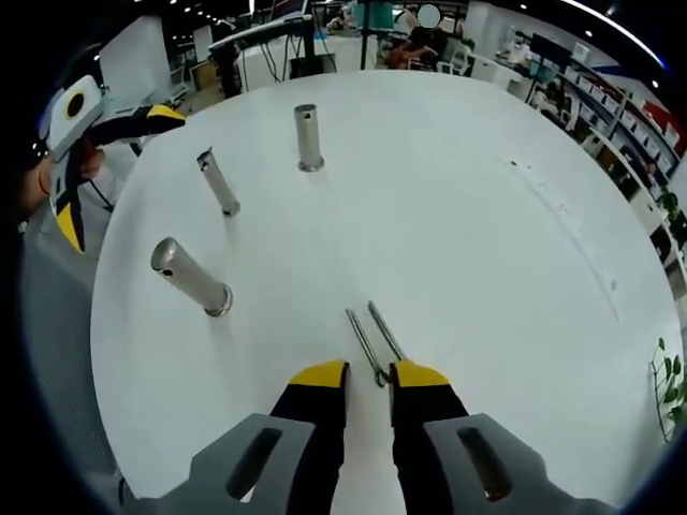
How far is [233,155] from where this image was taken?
9.03 inches

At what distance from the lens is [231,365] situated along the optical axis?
118 millimetres

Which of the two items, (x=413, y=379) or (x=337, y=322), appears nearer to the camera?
(x=413, y=379)

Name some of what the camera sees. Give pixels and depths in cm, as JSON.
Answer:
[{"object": "cotter pin", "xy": [367, 338], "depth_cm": 13.2}]

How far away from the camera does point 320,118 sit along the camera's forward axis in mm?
271

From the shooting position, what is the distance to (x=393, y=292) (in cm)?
14.8

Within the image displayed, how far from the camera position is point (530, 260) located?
6.45 inches

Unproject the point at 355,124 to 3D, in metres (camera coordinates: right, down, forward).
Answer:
(-0.003, -0.180, 0.261)

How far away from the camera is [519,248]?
0.557 feet

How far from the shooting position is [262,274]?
15.1cm

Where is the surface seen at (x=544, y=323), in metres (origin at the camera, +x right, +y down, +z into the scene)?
(0.152, 0.050, 0.134)

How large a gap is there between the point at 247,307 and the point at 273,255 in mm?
42

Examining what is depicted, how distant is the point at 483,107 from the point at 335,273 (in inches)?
19.81

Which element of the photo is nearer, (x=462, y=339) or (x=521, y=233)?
(x=462, y=339)

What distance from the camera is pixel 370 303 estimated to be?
0.469 ft

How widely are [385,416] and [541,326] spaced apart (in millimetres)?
138

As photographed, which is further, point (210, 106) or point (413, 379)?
point (210, 106)

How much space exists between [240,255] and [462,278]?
166 mm
